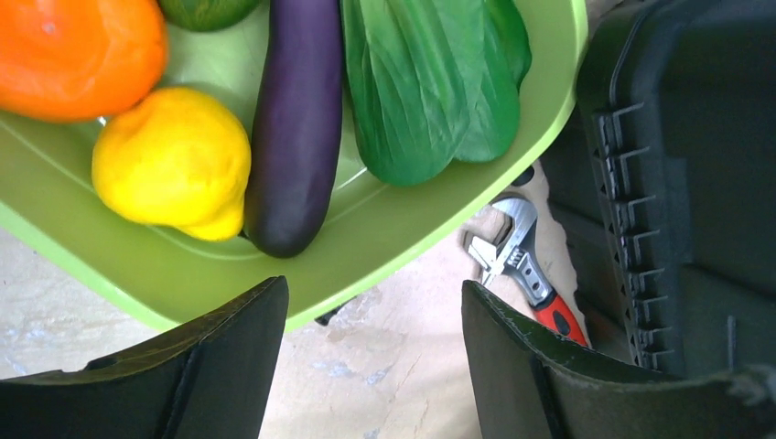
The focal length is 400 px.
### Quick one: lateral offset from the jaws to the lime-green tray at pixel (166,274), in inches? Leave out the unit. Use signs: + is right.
-4.4

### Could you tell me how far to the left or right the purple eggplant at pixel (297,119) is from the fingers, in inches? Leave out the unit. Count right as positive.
-1.7

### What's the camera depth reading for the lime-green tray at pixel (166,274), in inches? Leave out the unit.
8.1

